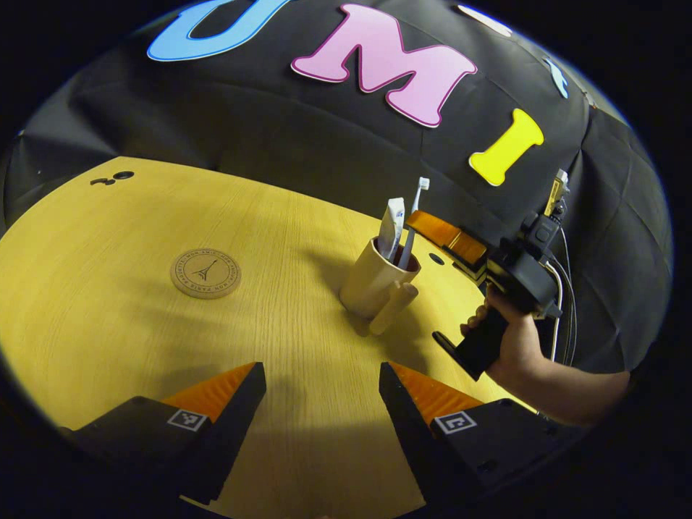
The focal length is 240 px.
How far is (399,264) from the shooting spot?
0.940 feet

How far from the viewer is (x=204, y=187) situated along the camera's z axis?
0.411 m

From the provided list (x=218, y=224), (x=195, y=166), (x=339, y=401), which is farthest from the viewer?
(x=195, y=166)

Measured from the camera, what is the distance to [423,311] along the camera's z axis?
1.305 feet

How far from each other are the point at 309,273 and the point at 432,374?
0.831 feet

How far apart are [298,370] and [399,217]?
225 mm

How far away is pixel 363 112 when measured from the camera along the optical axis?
1.305ft

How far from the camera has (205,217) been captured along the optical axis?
33.8 cm

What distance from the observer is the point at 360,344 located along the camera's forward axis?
10.93 inches

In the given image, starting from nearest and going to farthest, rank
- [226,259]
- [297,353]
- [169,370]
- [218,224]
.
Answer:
[169,370], [297,353], [226,259], [218,224]

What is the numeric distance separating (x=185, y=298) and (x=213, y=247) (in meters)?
0.112

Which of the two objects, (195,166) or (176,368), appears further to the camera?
(195,166)

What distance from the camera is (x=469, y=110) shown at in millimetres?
385

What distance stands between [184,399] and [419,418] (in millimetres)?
115

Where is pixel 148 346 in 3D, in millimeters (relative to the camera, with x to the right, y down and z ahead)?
(-184, 93, 144)

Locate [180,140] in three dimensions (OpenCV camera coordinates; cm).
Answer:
(-38.0, -32.5, 37.3)

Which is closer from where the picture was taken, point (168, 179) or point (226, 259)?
point (226, 259)

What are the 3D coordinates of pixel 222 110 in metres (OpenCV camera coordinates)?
(-0.252, -0.366, 0.343)

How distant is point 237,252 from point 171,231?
0.114 meters

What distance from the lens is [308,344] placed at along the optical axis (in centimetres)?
24.5

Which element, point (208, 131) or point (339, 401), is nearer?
point (339, 401)

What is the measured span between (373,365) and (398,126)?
1.701ft

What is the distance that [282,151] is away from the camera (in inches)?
17.96
